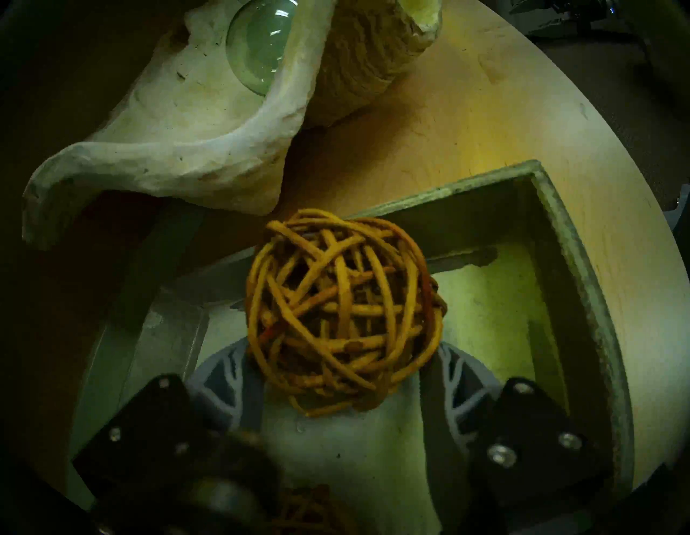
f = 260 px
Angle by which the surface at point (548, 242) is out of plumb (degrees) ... 3°
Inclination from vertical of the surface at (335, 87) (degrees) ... 35°
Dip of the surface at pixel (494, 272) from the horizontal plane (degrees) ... 3°
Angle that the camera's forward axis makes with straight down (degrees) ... 42°
